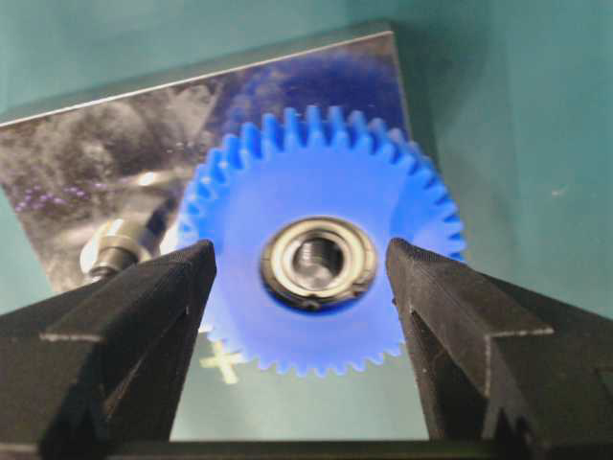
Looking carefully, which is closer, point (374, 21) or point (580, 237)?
point (374, 21)

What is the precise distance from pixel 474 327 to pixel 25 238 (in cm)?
22.5

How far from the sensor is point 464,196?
24.7 centimetres

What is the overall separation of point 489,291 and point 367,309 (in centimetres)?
8.2

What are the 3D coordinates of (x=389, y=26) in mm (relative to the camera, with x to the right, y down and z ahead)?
(28, -69, 201)

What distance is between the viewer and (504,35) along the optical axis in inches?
8.51

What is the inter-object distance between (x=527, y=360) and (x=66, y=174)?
0.611 ft

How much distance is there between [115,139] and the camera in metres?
0.216

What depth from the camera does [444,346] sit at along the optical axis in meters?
0.111

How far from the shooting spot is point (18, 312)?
0.100 m

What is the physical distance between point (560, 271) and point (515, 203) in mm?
39

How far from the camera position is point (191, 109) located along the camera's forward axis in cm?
20.9

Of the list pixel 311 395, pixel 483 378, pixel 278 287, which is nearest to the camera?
pixel 483 378

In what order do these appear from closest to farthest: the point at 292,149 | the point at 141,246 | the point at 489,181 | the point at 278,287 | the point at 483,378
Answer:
the point at 483,378 < the point at 292,149 < the point at 278,287 < the point at 141,246 < the point at 489,181

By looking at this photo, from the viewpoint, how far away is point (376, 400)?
30.2 centimetres

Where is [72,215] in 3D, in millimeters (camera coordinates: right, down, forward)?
(-86, -9, 232)

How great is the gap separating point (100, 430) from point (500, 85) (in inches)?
7.36

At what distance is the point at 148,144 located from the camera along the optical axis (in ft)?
0.709

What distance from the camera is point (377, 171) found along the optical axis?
0.165 meters

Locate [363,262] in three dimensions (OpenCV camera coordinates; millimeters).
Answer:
(18, 7, 181)

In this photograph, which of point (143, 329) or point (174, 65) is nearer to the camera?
point (143, 329)

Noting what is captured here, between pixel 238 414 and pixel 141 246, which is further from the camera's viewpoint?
pixel 238 414

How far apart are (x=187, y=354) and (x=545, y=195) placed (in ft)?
0.553
